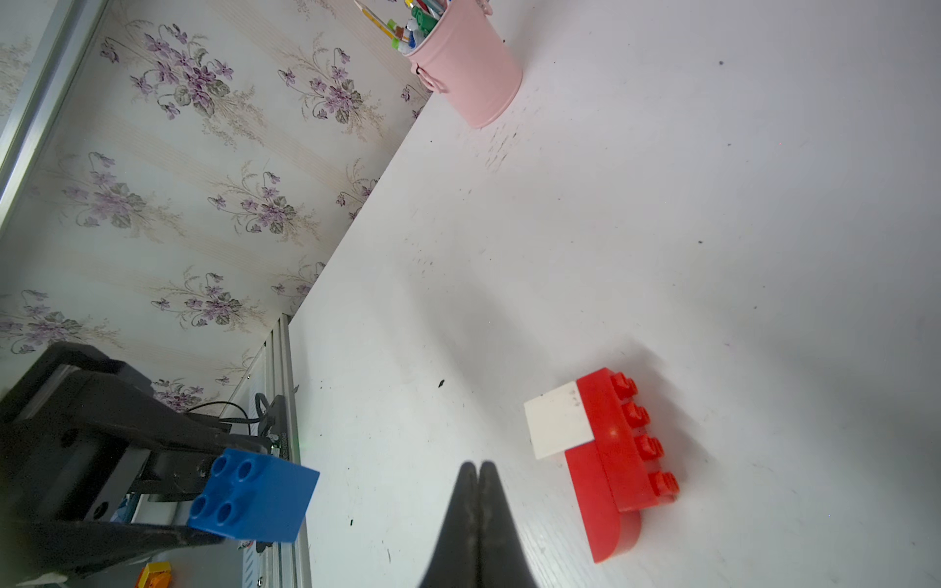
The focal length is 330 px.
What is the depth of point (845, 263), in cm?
15.7
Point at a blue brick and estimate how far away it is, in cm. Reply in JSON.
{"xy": [253, 501], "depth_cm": 14.8}
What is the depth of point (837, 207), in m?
0.166
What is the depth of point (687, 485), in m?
0.167
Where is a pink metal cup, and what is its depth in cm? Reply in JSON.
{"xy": [465, 66], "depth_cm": 37.5}
